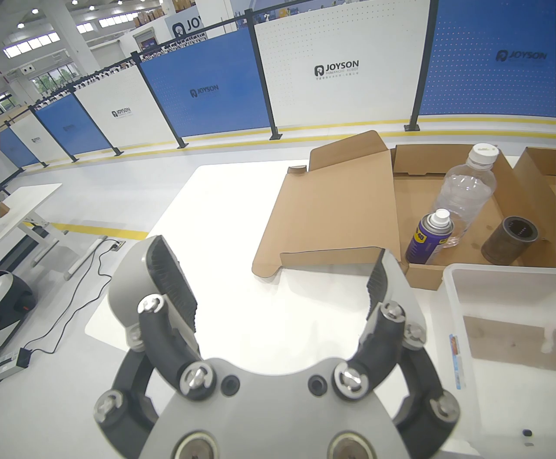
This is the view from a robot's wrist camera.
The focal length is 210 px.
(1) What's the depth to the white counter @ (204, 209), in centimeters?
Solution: 59.2 cm
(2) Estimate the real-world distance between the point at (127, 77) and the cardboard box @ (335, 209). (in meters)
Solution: 3.413 m
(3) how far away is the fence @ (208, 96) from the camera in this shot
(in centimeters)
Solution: 239.9 cm
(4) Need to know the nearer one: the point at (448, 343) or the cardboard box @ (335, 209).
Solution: the point at (448, 343)
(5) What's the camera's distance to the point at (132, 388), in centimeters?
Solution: 6.8 cm
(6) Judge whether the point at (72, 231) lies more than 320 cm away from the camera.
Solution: no
